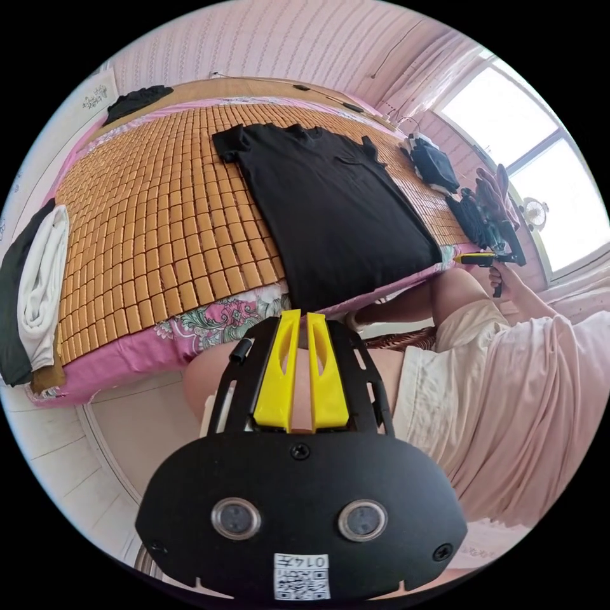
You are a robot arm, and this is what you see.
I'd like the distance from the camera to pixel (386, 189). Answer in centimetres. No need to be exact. About 38 cm.
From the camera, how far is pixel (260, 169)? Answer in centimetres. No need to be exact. About 27 cm.
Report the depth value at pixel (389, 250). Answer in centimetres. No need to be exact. About 32 cm.
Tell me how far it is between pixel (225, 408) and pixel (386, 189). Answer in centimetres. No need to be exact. About 55 cm.
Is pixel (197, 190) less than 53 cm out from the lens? Yes.
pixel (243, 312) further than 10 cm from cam Yes.
